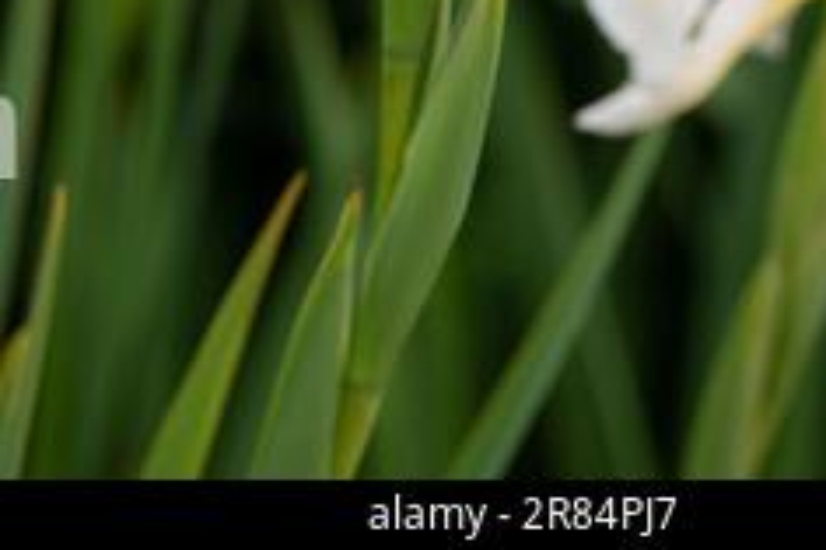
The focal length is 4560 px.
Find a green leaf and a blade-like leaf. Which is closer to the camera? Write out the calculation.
Green leaf: pixel (421, 215), depth ≈ 73.1 cm
Blade-like leaf: pixel (558, 324), depth ≈ 82.3 cm
Compare the depths: 73.1 < 82.3
Closer to the camera: green leaf
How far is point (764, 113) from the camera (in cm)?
114.6
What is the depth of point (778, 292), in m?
0.841
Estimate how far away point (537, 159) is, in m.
1.116
